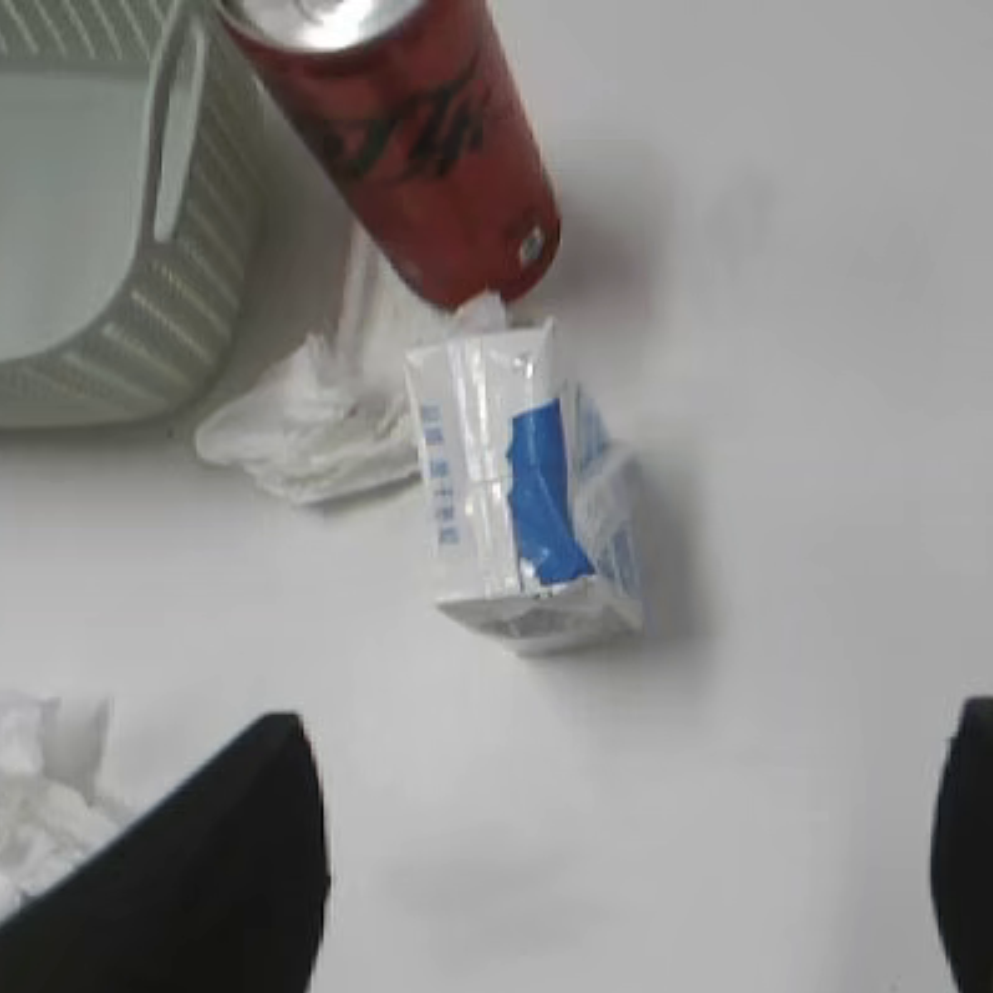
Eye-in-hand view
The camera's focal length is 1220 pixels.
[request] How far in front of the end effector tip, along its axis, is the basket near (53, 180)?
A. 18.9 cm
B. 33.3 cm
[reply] B.
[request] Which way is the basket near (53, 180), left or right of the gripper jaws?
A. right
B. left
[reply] B.
